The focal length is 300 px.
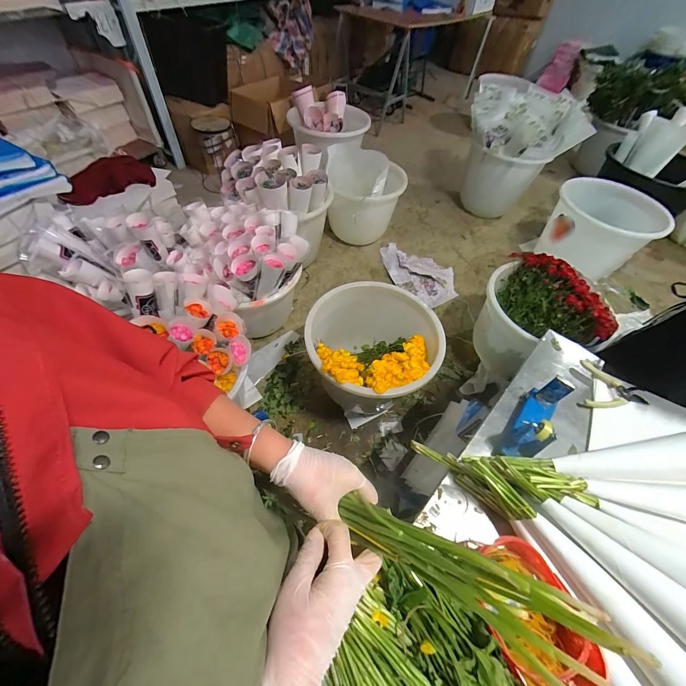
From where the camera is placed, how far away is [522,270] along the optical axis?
5.239 ft

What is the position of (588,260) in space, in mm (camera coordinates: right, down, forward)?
(1634, -549, 2018)

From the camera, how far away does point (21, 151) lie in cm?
131.8

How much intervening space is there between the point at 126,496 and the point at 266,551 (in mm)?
139

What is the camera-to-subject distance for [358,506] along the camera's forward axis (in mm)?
335

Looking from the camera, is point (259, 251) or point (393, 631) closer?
point (393, 631)

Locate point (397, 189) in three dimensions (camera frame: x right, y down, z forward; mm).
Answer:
(350, -981, 1938)

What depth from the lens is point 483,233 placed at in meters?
2.540

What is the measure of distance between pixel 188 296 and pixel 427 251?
6.021 ft

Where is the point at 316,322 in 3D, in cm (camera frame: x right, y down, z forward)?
(-13.5, -10.3, 154.2)

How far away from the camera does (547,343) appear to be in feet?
2.870

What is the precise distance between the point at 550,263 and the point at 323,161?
154.1 cm

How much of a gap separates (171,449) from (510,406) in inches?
29.88

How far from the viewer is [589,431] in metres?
0.736

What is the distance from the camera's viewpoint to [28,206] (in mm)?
1404

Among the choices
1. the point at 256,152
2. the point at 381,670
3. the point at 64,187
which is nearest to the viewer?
the point at 381,670

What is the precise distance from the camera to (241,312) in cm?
141.4

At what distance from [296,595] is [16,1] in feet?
9.320

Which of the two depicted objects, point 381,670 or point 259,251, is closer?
point 381,670

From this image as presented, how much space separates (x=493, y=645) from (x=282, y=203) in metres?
1.670

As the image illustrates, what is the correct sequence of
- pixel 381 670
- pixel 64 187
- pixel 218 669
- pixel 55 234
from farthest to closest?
pixel 64 187 → pixel 55 234 → pixel 381 670 → pixel 218 669

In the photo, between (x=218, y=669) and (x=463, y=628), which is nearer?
(x=218, y=669)

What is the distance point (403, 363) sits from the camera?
1.180 m
